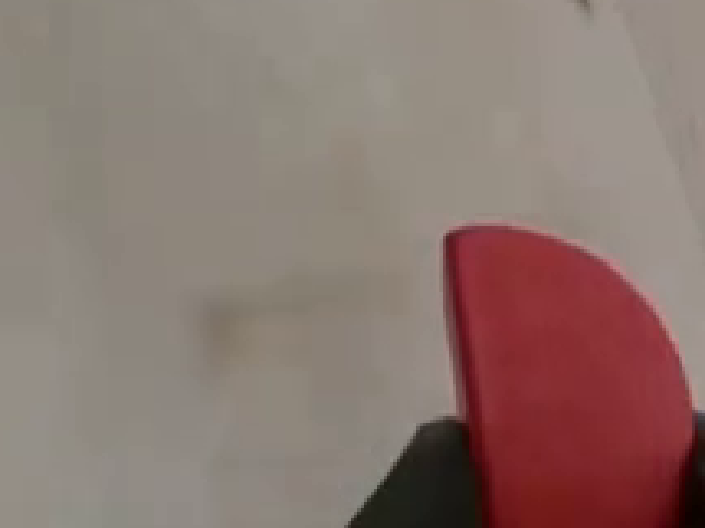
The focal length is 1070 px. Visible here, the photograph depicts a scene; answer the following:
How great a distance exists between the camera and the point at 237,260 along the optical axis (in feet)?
0.637

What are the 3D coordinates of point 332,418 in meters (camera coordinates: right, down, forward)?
(-0.003, 0.026, 0.182)

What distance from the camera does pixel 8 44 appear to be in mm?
214

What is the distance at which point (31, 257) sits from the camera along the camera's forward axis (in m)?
0.197

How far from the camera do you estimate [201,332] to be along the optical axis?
18.9 centimetres

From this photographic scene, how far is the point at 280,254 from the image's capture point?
194 mm

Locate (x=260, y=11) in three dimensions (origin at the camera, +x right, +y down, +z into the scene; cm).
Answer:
(-1.7, -5.0, 21.5)

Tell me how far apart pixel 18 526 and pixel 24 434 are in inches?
0.60

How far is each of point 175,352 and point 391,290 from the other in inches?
1.53

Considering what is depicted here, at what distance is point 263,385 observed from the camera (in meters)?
0.185

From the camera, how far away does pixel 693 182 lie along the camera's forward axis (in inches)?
7.67

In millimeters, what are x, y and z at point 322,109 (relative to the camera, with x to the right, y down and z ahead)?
(-5, -29, 205)

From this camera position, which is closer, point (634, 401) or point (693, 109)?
point (634, 401)

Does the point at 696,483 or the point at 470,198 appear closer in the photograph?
the point at 696,483

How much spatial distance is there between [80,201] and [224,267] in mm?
30

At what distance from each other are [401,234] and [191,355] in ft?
0.140

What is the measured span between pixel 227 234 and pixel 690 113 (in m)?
0.091

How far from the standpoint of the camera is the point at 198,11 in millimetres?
215

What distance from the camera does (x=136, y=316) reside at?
0.627 feet

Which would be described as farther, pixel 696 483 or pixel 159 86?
pixel 159 86
